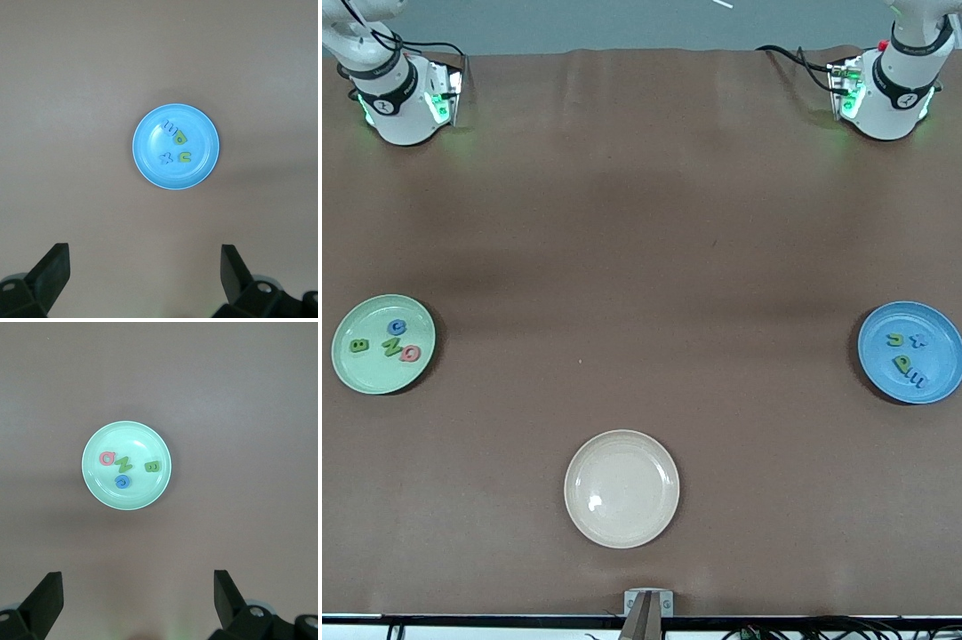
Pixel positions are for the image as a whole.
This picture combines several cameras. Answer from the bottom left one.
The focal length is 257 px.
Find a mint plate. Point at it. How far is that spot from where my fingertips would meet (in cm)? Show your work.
Where the fingertips would meet: pixel (138, 575), depth ~ 16.4 cm
Mint plate: pixel (133, 438), depth ~ 57.7 cm
Forward = object depth - fingertip depth = 57.7 - 16.4 = 41.3 cm
Right of the fingertips ~ -3.6 cm
Down from the fingertips ~ -15.7 cm
Distance = sqrt(forward**2 + right**2 + down**2) = sqrt(41.3**2 + (-3.6)**2 + (-15.7)**2) = 44.3 cm
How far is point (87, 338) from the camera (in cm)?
54.7
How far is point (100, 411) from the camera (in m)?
0.57
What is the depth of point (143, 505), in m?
0.58
